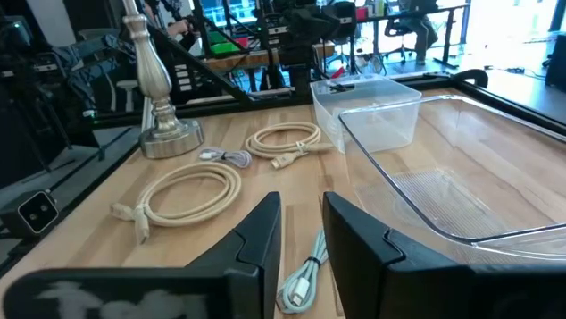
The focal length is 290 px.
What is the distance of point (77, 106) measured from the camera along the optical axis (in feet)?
2.520

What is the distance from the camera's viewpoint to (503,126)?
49.1cm

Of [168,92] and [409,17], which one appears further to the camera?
[409,17]

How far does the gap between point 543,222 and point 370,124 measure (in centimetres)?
22.6

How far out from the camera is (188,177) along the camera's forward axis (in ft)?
1.533

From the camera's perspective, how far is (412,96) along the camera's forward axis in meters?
0.478

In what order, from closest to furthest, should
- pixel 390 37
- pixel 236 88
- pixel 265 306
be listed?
pixel 265 306 → pixel 236 88 → pixel 390 37

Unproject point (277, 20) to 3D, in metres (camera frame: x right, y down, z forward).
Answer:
(-0.011, -0.266, 0.553)

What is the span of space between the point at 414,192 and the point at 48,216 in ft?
1.595

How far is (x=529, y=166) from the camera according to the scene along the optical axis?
1.257ft

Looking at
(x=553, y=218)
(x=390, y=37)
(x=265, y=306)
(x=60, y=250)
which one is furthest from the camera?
(x=390, y=37)

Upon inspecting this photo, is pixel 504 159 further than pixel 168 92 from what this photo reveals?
No

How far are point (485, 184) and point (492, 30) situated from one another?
491.2 centimetres

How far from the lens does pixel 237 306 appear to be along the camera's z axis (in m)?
0.039

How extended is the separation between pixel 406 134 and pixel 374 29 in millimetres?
3704

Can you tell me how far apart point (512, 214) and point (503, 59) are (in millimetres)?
4322

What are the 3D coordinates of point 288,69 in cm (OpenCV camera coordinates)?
(1.4, -21.9, 70.5)

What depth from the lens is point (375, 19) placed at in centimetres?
347.1

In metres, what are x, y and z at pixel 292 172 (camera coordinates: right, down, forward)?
(0.014, 0.019, 0.445)

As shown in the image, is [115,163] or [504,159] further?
[115,163]

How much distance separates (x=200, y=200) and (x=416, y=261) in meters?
0.374

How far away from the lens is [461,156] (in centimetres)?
42.3

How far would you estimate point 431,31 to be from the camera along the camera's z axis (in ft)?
12.146
